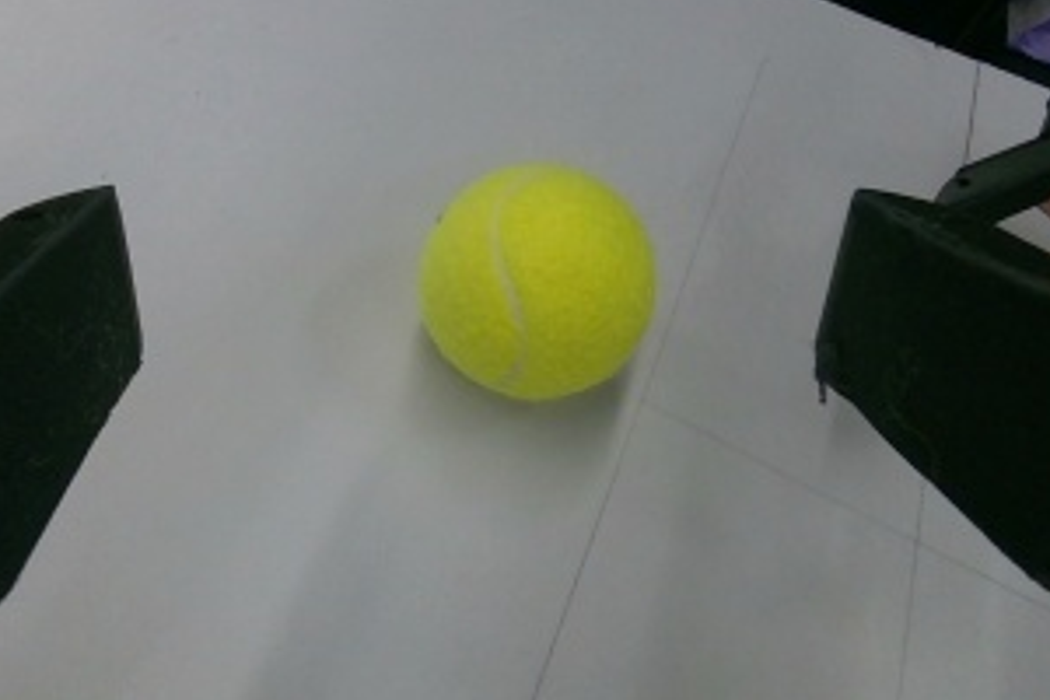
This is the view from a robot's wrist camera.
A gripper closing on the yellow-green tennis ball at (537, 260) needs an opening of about 6.1cm.
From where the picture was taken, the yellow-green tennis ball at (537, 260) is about 18.9cm away.
